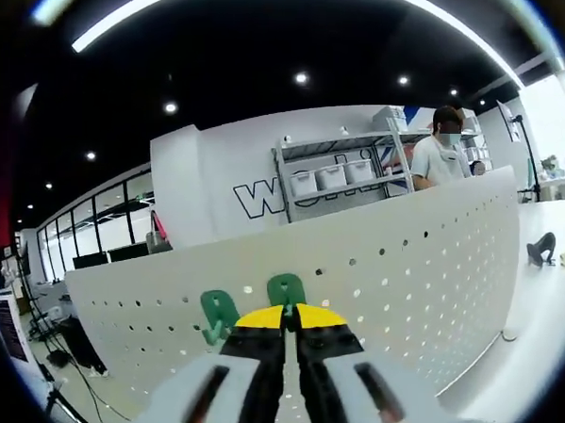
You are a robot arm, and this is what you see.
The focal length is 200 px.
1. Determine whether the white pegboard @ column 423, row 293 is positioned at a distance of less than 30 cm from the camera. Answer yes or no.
Yes.
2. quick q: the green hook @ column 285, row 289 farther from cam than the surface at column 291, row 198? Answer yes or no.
No.
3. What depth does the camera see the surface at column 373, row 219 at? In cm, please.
13.8 cm.
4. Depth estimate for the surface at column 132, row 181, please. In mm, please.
2864 mm.
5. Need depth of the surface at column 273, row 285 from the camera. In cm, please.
13.1 cm.
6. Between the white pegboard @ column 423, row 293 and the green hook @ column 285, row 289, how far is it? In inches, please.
5.2 in.
